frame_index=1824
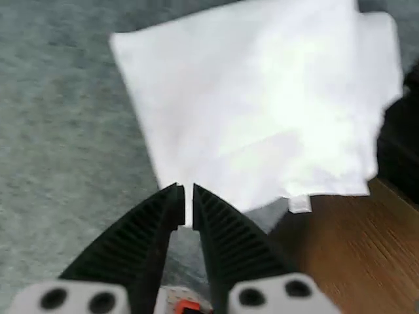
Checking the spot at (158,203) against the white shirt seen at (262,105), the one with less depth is the spot at (158,203).
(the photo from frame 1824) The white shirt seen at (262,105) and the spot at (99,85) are 5 in apart.
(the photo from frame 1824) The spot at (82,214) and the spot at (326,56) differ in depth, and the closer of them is the spot at (326,56).
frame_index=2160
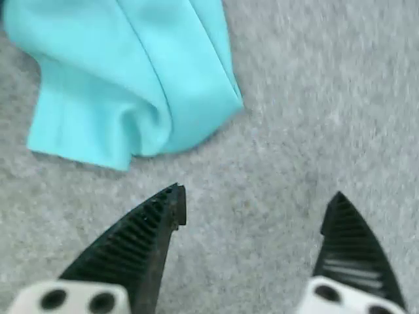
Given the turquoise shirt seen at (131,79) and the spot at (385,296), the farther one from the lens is the turquoise shirt seen at (131,79).
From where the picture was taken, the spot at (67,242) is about 8 in away.
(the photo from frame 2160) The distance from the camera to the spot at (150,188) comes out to 9 in.
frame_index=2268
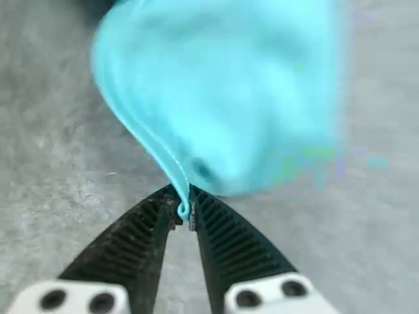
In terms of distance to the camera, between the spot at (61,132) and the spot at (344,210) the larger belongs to the spot at (344,210).
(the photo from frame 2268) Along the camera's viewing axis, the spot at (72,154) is 7 in out.
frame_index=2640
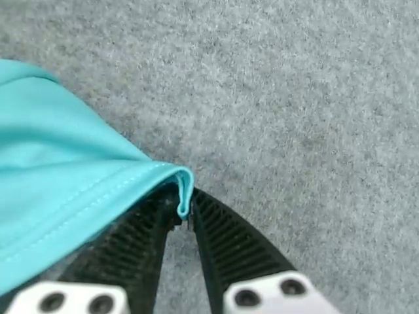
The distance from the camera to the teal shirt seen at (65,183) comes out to 5 in.
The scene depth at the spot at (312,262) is 7 in.
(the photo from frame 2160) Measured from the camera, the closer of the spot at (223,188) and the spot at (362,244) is the spot at (362,244).
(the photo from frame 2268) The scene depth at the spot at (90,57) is 7 in.
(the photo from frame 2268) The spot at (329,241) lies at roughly 10 in from the camera.
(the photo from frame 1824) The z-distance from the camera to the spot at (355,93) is 8 in.
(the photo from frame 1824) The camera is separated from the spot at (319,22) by 7 in.
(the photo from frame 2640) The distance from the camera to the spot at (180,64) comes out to 7 in.
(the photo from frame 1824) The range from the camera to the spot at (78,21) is 8 in.
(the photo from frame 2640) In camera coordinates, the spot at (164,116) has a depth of 7 in.
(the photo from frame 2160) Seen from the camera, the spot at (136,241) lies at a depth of 4 in.
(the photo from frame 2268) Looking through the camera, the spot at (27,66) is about 6 in away.
